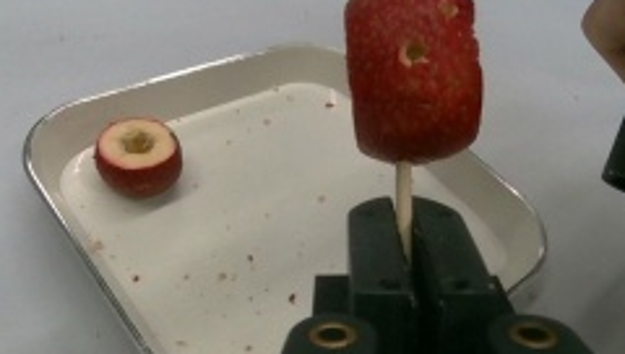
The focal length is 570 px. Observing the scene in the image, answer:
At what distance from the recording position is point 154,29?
28.9 centimetres

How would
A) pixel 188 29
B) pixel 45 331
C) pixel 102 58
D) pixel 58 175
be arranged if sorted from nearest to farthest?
pixel 45 331
pixel 58 175
pixel 102 58
pixel 188 29

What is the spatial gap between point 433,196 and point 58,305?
0.481 feet

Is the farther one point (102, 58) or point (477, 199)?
point (102, 58)

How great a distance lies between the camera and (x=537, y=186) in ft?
0.843

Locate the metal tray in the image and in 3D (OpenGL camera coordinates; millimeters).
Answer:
(76, 126), at (-86, 18, -214)

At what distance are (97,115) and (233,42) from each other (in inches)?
3.79

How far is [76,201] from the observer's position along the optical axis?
0.202 m

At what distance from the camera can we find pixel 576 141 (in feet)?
0.946

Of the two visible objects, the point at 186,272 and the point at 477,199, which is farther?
the point at 477,199

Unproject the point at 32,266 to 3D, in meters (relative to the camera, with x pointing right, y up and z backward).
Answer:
(-0.090, -0.029, -0.184)

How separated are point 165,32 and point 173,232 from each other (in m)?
0.130

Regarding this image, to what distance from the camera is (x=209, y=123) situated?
243 mm

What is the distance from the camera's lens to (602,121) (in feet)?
1.010

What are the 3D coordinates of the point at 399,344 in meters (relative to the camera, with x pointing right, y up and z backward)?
(0.012, -0.023, -0.075)

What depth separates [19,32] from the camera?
269mm

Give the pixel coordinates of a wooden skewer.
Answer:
(402, 191)

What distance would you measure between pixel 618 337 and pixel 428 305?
6.51 inches

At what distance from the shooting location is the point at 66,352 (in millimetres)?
165
